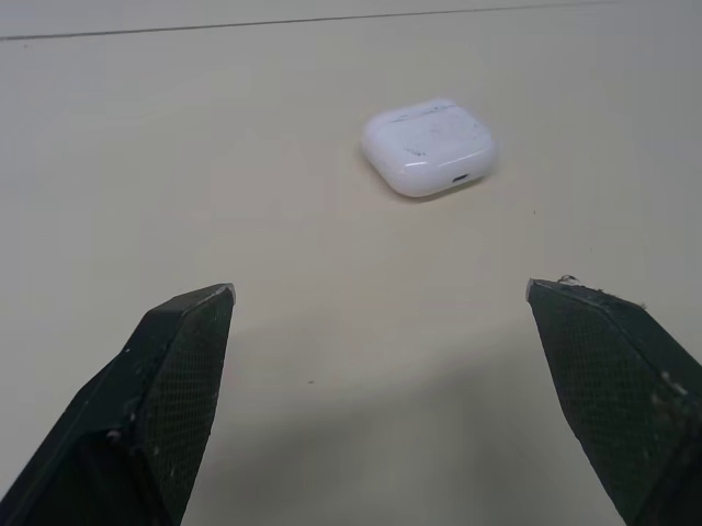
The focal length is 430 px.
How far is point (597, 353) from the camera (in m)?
0.073
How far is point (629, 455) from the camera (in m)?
0.065
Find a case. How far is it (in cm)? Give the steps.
Pixel: (429, 146)
Opposite edges: (371, 164), (489, 130)
Span in the image = √((489 − 371)² + (164 − 130)²) = 123 px
Actual span ≈ 5.4 cm
Depth = focal length × actual span ÷ span in the image = 430 × 5.4 ÷ 123 = 18.9 cm
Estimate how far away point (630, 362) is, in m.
0.065
